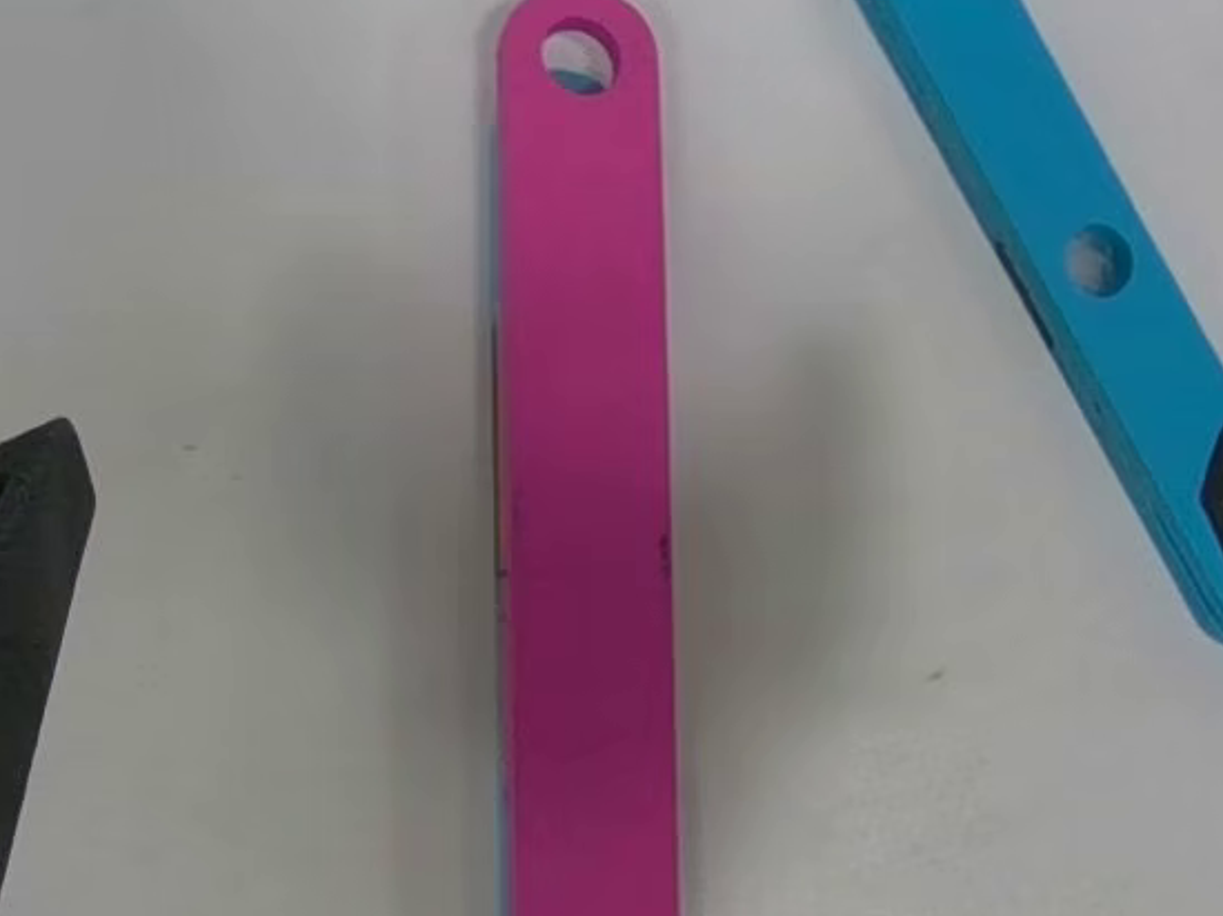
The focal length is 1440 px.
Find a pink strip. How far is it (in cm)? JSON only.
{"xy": [585, 536], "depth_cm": 17.1}
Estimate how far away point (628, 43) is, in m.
0.181
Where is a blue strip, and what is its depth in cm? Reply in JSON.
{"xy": [1032, 178], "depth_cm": 19.0}
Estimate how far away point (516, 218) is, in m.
0.175
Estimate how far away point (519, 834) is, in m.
0.165
